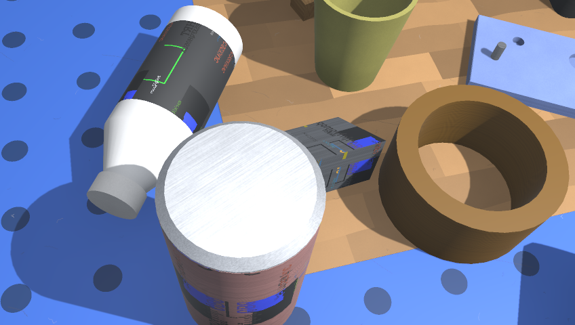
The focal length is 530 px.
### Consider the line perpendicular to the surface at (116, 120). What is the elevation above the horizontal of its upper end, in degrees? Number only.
51

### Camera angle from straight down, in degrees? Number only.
31

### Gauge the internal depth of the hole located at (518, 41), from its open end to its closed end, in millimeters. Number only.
6

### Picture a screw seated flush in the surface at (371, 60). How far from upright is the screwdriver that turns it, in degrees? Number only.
83

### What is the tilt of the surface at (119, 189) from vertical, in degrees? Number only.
69

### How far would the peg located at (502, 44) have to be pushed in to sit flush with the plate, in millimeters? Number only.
13

